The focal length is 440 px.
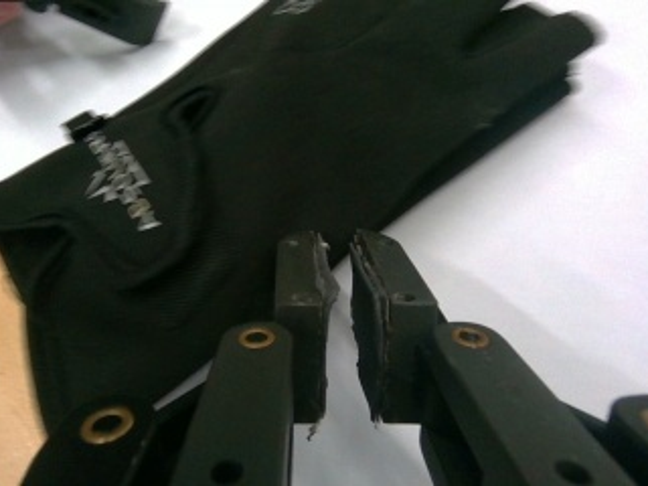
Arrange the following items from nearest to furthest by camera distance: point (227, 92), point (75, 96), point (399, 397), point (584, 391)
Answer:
point (399, 397) → point (584, 391) → point (227, 92) → point (75, 96)

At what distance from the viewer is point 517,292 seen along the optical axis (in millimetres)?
123

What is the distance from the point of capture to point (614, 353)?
0.373ft

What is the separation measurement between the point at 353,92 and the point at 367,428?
0.095 meters

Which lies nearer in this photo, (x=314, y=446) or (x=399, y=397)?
(x=399, y=397)

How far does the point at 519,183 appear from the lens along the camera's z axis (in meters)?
0.137

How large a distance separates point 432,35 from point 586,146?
5.9 cm

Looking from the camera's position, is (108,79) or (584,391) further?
(108,79)

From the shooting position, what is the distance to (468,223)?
0.133m

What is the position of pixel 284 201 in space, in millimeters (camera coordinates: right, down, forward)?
(-11, -11, 117)

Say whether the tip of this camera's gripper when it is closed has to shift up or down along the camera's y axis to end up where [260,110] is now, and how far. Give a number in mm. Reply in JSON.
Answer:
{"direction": "up", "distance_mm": 45}

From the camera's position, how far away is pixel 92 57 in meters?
0.196

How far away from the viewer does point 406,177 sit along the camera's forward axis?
12.4 cm

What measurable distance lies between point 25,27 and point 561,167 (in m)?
0.252

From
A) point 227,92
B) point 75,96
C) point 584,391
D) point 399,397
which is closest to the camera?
point 399,397

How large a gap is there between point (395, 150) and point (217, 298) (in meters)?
0.065

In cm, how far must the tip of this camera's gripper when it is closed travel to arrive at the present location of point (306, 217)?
1.6

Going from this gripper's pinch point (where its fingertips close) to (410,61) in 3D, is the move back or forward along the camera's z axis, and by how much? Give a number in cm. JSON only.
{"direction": "forward", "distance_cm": 2.5}

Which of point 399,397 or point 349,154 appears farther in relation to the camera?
point 349,154

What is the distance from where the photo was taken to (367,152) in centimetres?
12.7

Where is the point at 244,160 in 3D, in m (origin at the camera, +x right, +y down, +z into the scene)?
(-0.022, -0.022, 0.118)

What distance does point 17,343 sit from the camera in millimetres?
155

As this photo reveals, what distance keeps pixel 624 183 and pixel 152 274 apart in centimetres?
13.5

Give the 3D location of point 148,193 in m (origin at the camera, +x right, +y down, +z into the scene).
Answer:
(-0.048, -0.014, 0.118)

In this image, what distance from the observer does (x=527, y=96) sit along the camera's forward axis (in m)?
0.132

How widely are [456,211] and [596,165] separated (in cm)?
4.8

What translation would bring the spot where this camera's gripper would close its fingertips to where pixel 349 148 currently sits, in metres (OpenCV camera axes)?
(0.005, -0.033, 0.014)
